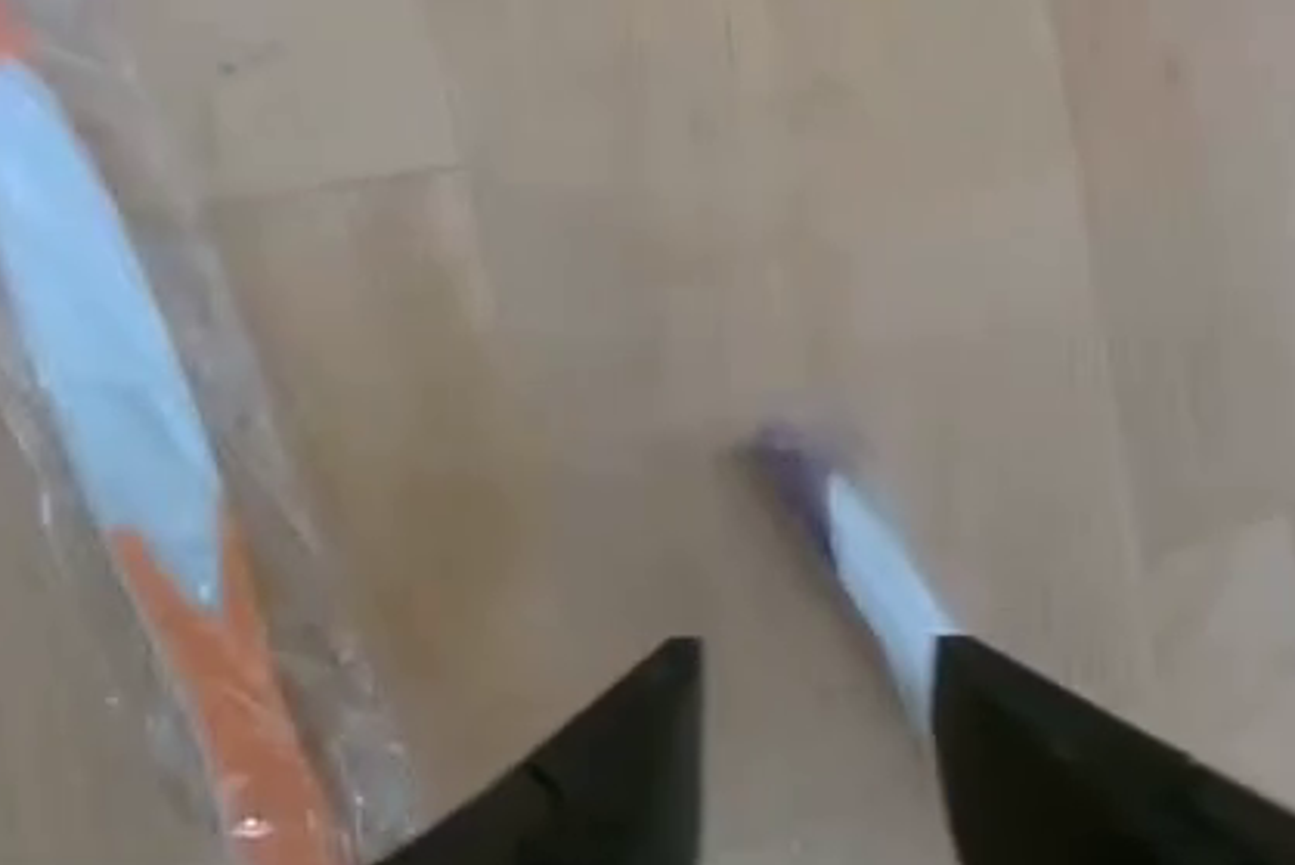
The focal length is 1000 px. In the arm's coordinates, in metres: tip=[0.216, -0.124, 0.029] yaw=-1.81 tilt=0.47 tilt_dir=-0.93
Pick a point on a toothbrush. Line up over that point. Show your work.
Toothbrush: pixel (63, 249)
Where the gripper would land: (714, 633)
Gap right in the picture ≈ -0.079 m
Gap up in the picture ≈ 0.047 m
Picture right, in the arm's axes = (cos(yaw), sin(yaw)) = (cos(-1.81), sin(-1.81)) = (-0.237, -0.972)
Picture up, in the arm's axes = (-sin(yaw), cos(yaw)) = (0.972, -0.237)
Move = gap right × picture right + gap up × picture up = -0.079 × (-0.237, -0.972) + 0.047 × (0.972, -0.237) = (0.064, 0.066) m
Goal = tip + move = (0.216, -0.124) + (0.064, 0.066) = (0.280, -0.058) m
Distance to move = √(0.064² + 0.066²) = 0.092 m
Lined up before moving (within 0.02 m)? 0.092 ≥ 0.02, so no
